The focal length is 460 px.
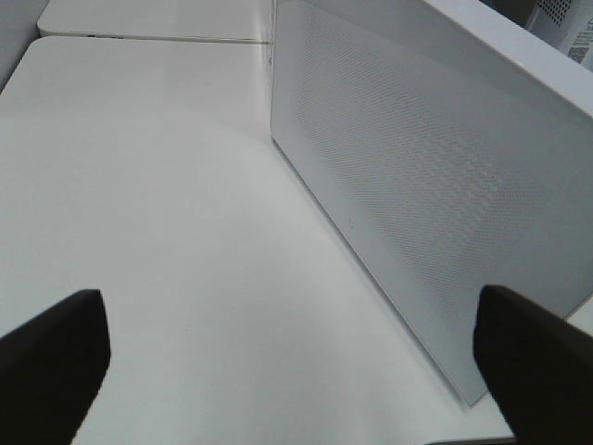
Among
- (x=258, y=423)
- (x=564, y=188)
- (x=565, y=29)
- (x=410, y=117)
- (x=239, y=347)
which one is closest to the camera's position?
(x=564, y=188)

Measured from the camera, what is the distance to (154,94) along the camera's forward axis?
59.0cm

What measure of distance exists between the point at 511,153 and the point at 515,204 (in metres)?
0.03

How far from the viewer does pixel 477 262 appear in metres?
0.29

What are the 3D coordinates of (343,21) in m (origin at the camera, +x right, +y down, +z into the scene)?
(0.036, -0.134, 0.341)

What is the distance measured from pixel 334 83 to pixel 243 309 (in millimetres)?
205

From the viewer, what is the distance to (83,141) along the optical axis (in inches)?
20.64

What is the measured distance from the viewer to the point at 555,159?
0.22 meters

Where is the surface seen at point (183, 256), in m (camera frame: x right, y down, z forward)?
(-0.103, 0.050, 0.426)

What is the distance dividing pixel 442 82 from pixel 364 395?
234 mm

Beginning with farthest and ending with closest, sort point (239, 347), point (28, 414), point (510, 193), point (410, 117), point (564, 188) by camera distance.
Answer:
point (239, 347) > point (410, 117) > point (510, 193) > point (564, 188) > point (28, 414)

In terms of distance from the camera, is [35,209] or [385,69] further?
[35,209]

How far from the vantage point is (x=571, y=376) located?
0.09 m

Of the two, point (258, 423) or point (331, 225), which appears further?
point (331, 225)

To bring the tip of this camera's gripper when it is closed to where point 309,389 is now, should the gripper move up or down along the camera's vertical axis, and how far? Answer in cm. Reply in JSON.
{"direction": "down", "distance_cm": 11.1}

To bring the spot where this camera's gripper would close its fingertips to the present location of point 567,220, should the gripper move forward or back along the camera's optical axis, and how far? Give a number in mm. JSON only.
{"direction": "forward", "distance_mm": 102}

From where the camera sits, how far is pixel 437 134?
28.7 cm

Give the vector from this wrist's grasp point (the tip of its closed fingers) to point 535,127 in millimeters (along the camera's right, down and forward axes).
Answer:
(116, -68, 103)

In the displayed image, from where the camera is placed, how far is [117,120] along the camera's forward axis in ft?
1.81

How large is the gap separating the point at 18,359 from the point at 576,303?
0.24 metres

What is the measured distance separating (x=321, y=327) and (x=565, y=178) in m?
0.23

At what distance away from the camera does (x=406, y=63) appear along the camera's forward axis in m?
0.29

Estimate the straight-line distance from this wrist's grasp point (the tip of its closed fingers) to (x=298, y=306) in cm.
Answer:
28.3

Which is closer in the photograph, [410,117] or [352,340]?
[410,117]

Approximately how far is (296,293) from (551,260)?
0.715 feet

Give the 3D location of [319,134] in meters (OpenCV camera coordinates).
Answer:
(0.023, -0.063, 0.428)

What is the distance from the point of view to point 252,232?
0.45 meters
